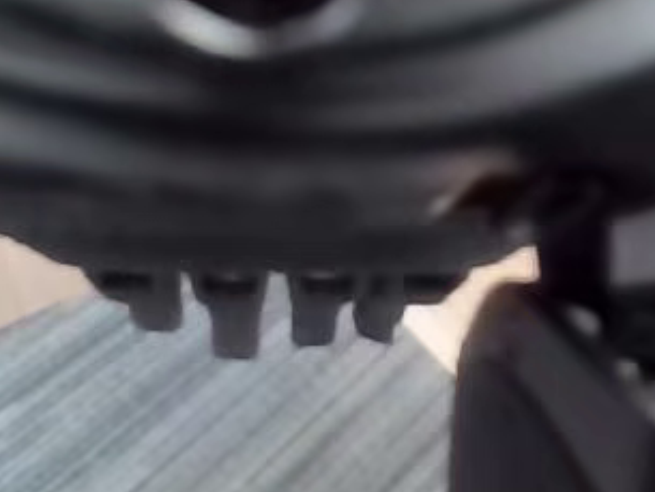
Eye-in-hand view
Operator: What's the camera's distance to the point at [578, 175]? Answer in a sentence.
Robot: The point at [578, 175] is at a depth of 54 mm.
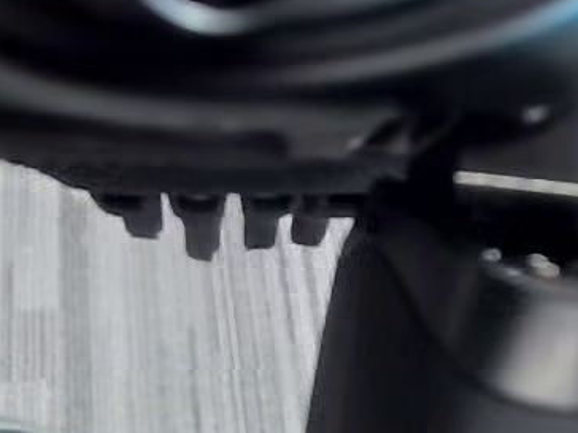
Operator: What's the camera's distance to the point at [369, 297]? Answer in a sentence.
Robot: The point at [369, 297] is at a depth of 56 mm.
